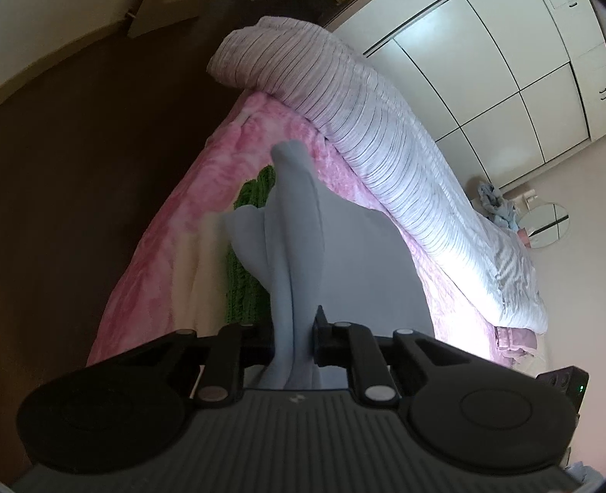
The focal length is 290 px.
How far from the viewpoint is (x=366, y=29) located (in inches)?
53.39

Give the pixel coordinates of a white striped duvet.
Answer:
[379,150]

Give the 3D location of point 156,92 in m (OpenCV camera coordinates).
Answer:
(-0.595, -0.624, 0.925)

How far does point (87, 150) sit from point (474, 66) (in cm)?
220.9

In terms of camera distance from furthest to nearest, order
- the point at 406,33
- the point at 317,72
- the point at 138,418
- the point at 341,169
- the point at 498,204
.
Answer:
the point at 498,204 → the point at 406,33 → the point at 341,169 → the point at 317,72 → the point at 138,418

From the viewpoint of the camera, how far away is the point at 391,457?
4.1 cm

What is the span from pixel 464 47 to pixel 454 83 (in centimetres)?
29.2

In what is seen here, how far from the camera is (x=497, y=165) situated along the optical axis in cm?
196.3

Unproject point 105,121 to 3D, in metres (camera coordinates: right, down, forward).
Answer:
(-0.679, -0.429, 0.739)

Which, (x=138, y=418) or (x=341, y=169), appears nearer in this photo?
(x=138, y=418)

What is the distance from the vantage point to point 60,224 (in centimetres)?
56.5

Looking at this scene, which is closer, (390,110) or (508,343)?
(390,110)

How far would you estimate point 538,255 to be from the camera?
5.515 feet

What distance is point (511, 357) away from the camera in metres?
1.269

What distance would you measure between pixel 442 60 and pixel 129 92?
184.4 cm

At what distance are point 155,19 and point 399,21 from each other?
54.88 inches

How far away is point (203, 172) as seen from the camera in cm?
33.5

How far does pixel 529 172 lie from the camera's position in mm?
1934

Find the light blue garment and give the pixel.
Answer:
[302,243]
